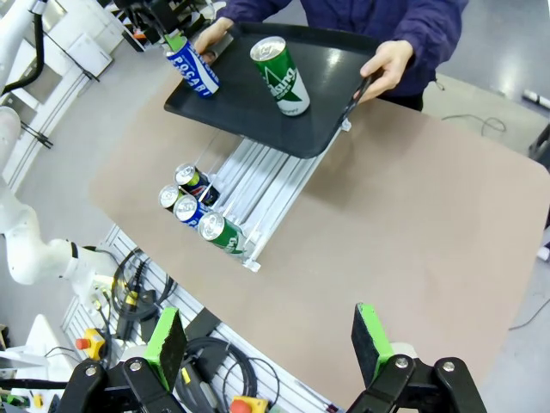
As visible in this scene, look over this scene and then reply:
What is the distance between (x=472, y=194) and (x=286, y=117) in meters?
0.379

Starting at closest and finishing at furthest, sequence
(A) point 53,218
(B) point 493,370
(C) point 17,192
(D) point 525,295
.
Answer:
(B) point 493,370 < (D) point 525,295 < (A) point 53,218 < (C) point 17,192

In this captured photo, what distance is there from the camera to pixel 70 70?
10.212 ft

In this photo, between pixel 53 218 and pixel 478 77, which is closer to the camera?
pixel 478 77

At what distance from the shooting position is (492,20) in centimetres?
164.2

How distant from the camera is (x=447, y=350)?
0.437 m

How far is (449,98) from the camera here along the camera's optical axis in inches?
61.14

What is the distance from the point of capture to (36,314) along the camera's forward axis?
212.5 centimetres

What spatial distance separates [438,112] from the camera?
1547mm

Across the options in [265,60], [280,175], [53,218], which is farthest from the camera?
[53,218]

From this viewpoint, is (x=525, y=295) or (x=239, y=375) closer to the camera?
(x=239, y=375)

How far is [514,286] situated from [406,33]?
0.489 metres

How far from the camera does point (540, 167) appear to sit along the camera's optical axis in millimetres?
475

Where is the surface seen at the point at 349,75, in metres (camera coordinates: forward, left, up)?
(0.501, -0.128, 0.243)

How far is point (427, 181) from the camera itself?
55.7 centimetres

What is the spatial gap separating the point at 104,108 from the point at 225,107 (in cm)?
295.9

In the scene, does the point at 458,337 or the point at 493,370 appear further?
the point at 493,370

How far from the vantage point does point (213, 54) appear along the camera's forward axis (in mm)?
668

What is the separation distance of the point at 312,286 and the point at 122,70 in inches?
140.46

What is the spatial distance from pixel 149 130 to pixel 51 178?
9.119 ft

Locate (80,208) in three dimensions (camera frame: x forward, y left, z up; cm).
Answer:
(236.3, 170.3, 4.9)

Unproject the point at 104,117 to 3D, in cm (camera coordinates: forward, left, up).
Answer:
(275.3, 174.4, 98.4)

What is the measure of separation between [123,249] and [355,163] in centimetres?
78.9
